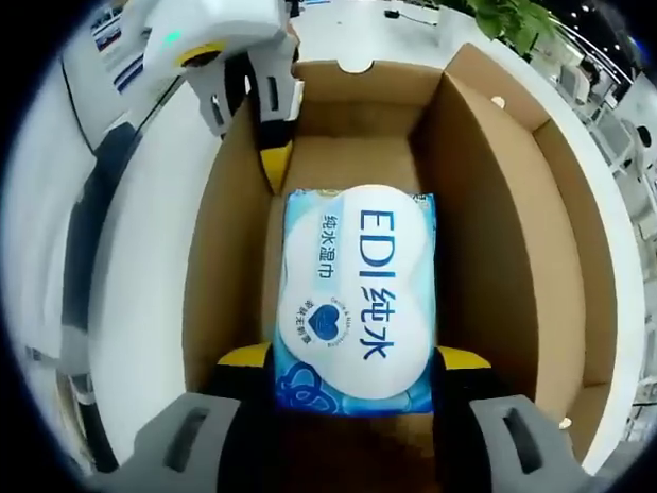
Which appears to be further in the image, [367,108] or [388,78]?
[367,108]

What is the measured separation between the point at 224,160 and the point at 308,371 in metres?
0.117

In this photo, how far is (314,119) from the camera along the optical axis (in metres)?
0.195

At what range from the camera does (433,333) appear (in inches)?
3.77

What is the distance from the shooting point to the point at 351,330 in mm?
97

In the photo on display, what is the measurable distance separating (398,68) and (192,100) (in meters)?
0.365

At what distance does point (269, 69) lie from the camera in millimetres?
110

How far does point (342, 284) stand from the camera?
0.345ft

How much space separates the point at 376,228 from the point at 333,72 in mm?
140

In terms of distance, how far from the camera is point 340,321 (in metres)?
0.099

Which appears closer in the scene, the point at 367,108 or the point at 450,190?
the point at 450,190

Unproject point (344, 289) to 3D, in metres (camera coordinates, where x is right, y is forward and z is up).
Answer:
(0.007, 0.104, -0.020)

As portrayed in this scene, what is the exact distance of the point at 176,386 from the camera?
14.3cm

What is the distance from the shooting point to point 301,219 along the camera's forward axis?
0.122 m

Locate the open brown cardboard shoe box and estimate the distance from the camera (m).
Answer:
(489, 203), 0.101 m

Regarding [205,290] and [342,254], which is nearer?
[205,290]

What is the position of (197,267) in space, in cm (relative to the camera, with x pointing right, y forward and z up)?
(-5.7, 8.5, -0.9)

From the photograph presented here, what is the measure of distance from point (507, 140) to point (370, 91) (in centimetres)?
12.1
